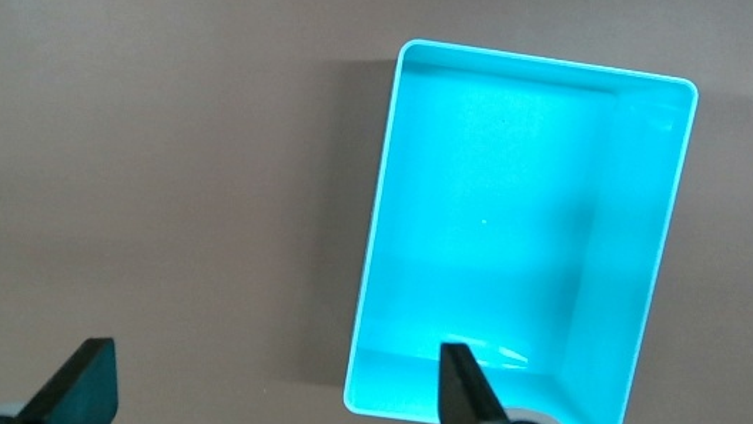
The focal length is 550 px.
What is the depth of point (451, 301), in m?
0.565
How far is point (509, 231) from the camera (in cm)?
55.5
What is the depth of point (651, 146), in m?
0.482
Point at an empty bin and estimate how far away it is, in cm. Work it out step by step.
Pixel: (544, 66)
Opposite edges: (371, 222), (658, 269)
Size in pixels = √((658 - 371)² + (269 - 222)²) = 291 px
Actual size ≈ 25.3 cm
Distance = focal length · actual size / size in pixels = 550 · 25.3 / 291 = 47.8 cm
